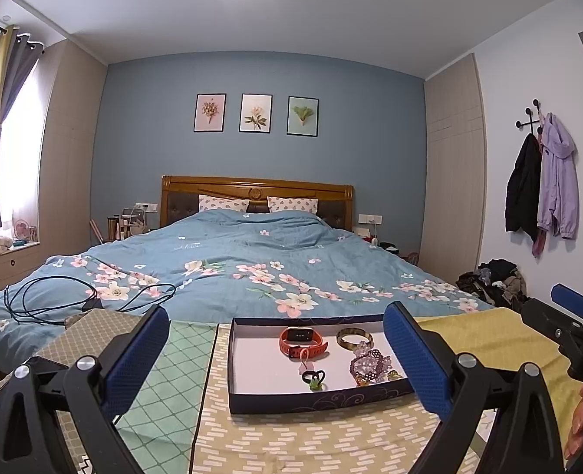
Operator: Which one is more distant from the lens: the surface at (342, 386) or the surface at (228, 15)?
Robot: the surface at (228, 15)
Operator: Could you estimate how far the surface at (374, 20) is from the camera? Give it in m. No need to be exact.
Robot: 1.6 meters
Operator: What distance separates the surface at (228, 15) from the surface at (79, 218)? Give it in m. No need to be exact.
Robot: 2.4 meters
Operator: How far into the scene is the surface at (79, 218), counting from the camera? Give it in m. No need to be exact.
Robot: 2.1 meters
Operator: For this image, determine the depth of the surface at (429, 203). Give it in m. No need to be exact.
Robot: 2.6 meters
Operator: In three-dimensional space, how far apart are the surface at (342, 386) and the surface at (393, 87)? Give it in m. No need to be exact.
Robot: 3.0 meters
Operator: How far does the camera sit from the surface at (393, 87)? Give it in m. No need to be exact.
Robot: 2.4 meters
